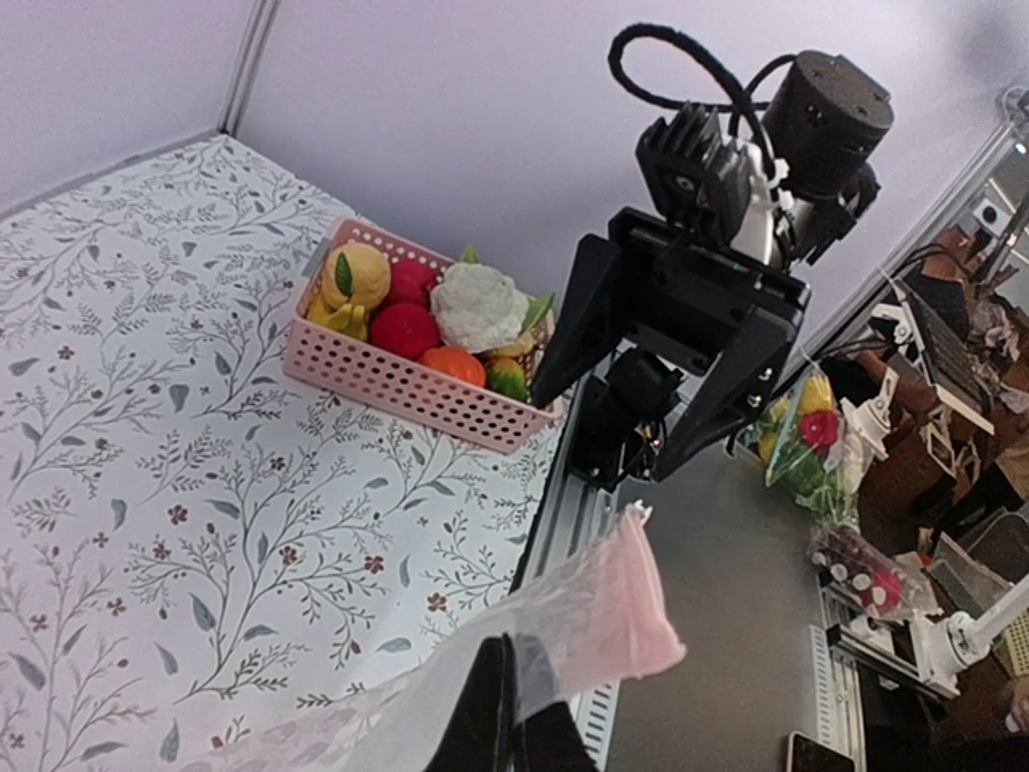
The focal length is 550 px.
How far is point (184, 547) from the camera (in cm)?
35.7
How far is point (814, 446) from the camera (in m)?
0.791
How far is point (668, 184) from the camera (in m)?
0.190
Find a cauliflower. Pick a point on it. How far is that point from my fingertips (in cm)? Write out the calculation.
Where the fingertips would meet: at (511, 655), depth ≈ 9.4 cm
Cauliflower: at (479, 306), depth ≈ 57.8 cm
Ahead = object depth − fingertip depth = 57.8 − 9.4 = 48.4 cm
Right of the fingertips ≈ -3.2 cm
Down from the fingertips ≈ -12.8 cm
Straight-line distance = √(ahead² + right² + down²) = √(48.4² + (-3.2)² + (-12.8)²) = 50.2 cm
